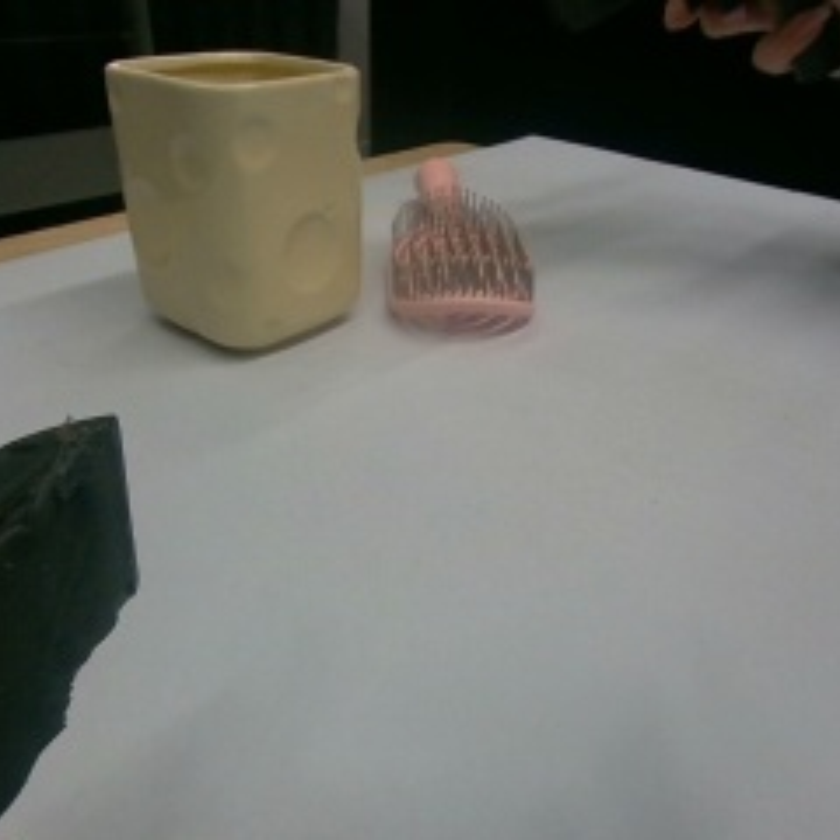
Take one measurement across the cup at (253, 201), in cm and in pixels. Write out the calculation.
Actual span ≈ 9.6 cm
Opposite edges: (127, 201), (358, 201)
Span in the image = 358 - 127 = 231 px
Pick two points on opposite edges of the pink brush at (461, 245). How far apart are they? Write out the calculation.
Actual span ≈ 6.5 cm
Opposite edges: (393, 245), (523, 245)
Span in the image = 523 - 393 = 130 px
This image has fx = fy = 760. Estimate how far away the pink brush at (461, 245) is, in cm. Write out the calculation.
Depth = focal length × actual span / span in the image = 760 × 6.5 / 130 = 38.0 cm
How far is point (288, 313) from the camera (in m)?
0.327
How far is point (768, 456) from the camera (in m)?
0.282
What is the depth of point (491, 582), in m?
0.221
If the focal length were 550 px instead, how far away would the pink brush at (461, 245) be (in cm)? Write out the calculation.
Depth = focal length × actual span / span in the image = 550 × 6.5 / 130 = 27.5 cm
